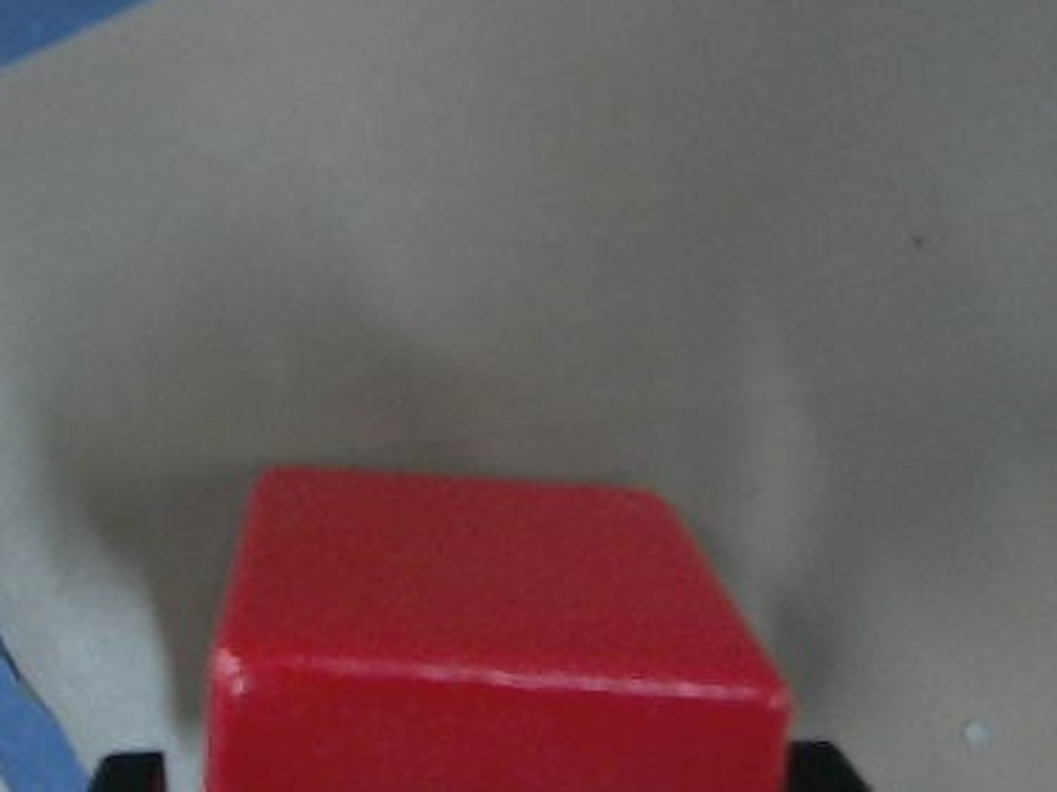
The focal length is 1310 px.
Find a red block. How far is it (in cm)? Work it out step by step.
Pixel: (494, 768)
Endpoints: (208, 735), (783, 759)
Span in the image = sqrt((783 - 208)^2 + (759 - 735)^2) = 576 px
True span ≈ 4.9 cm
Depth = focal length * true span / span in the image = 1310 * 4.9 / 576 = 11.1 cm
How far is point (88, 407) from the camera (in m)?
0.155
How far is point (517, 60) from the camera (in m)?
0.146
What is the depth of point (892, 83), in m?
0.147
